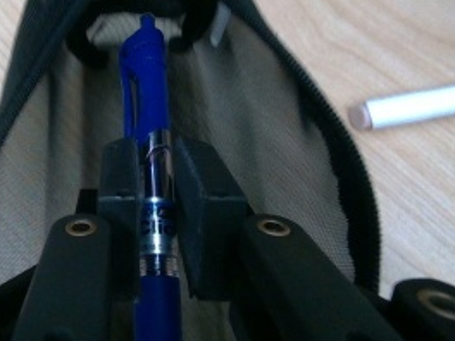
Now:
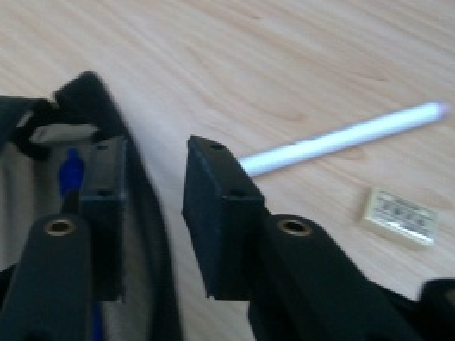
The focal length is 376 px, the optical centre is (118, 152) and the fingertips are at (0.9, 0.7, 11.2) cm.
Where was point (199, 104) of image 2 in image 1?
[324, 11]
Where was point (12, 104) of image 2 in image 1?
out of view
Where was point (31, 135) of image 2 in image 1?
[90, 27]
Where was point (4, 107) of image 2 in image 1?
out of view
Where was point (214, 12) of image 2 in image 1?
out of view
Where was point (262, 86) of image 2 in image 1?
out of view
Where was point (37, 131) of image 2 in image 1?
[96, 23]
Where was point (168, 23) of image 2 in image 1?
out of view
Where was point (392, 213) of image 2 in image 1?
out of view
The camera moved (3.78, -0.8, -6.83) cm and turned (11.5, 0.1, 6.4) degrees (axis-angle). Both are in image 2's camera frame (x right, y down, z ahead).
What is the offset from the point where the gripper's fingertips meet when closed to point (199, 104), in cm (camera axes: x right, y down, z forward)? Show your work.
Same point in image 1: (324, 11)
Lens distortion: small
Without the rotation = (324, 11) rotated by (-11.5, -0.1, -6.4) degrees = (299, 72)
Parallax in x = 299 - 199 = 100 px
Pixels from centre = 299 - 118 = 181 px
Depth = (focal length × move right - pixels from centre × move ahead) / parallax = (376 × 3.78 - 181 × (-6.83)) / 100 = (1421.28 - (-1236.23)) / 100 = 2657.51 / 100 = 26.6 cm
Right of the camera = (x - centre x) × depth / focal length = (199 - 118) × 26.6 / 376 = 5.7 cm
Down from the camera = (y - centre y) × depth / focal length = (104 - 152) × 26.6 / 376 = -3.4 cm
From the fingertips = (right, down, depth) - fingertips = (5.7, -3.4, 26.6) - (0.9, 0.7, 11.2) = (4.8, -4.1, 15.4) cm
Between the fingers? no
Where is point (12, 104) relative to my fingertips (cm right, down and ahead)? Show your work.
Same point in image 1: out of view, so can't triangulate
Depth by eye ≈ 19.9 cm
Right of the camera = (x - centre x) × depth / focal length = (12 - 118) × 19.9 / 376 = -5.6 cm
Down from the camera = (y - centre y) × depth / focal length = (104 - 152) × 19.9 / 376 = -2.5 cm
From the fingertips = (right, down, depth) - fingertips = (-5.6, -2.5, 19.9) - (0.9, 0.7, 11.2) = (-6.5, -3.2, 8.7) cm
Between the fingers? no
